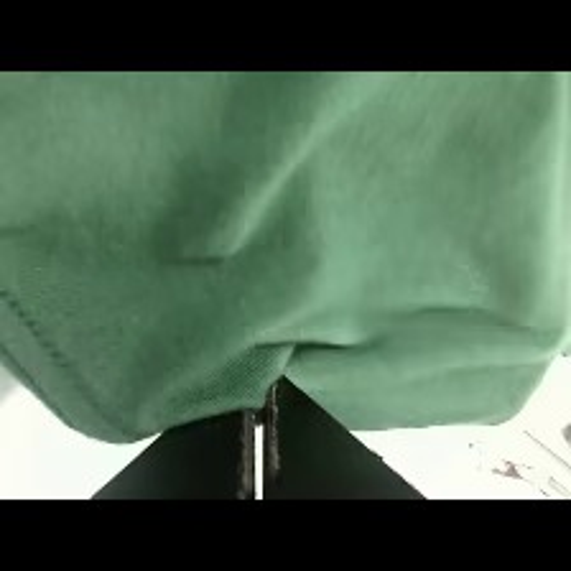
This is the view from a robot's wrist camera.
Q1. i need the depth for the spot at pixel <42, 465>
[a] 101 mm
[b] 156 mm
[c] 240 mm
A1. b

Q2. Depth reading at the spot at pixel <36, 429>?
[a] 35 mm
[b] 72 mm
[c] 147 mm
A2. c

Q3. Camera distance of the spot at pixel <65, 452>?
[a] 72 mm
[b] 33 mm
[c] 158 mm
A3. c

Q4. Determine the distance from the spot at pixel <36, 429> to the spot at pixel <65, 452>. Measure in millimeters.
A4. 14 mm

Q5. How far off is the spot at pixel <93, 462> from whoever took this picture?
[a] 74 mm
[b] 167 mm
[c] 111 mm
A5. b

